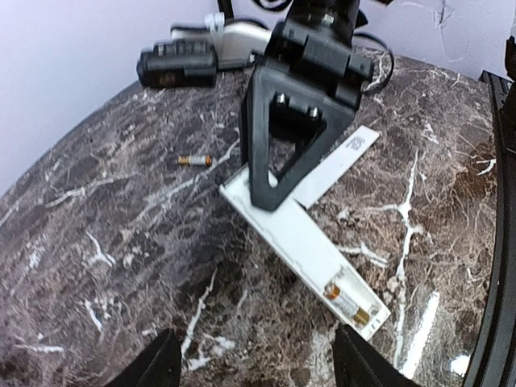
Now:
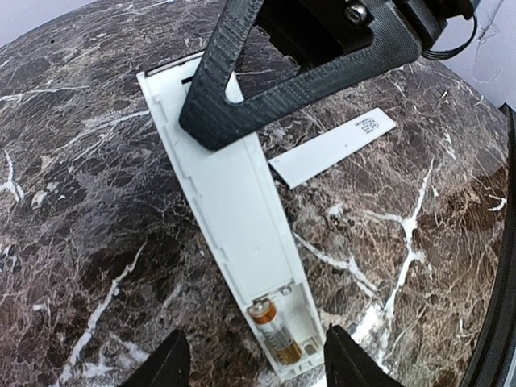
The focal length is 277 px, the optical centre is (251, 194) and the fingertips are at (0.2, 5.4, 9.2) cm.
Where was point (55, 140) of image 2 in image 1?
[127, 217]
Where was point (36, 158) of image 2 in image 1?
[116, 233]
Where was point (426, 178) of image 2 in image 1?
[413, 168]
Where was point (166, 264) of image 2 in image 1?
[234, 280]
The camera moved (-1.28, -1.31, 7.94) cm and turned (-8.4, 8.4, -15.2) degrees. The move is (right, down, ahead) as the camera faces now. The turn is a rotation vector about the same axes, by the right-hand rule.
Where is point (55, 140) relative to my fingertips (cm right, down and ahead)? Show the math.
Same point in image 1: (127, 217)
Lens distortion: too large to triangulate
Depth by eye ≈ 19.7 cm
Right of the camera ≈ -17.1 cm
Down from the camera ≈ -4.7 cm
Offset = (right, down, depth) - fingertips = (-17.1, -4.7, 19.7) - (0.2, 5.4, 9.2) = (-17.3, -10.1, 10.5) cm
Between the fingers? no
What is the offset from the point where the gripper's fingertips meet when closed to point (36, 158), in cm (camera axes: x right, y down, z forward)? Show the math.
Same point in image 1: (116, 233)
Lens distortion: too large to triangulate
Depth by eye ≈ 18.5 cm
Right of the camera ≈ -18.2 cm
Down from the camera ≈ -3.1 cm
Offset = (right, down, depth) - fingertips = (-18.2, -3.1, 18.5) - (0.2, 5.4, 9.2) = (-18.4, -8.5, 9.3) cm
Between the fingers? no
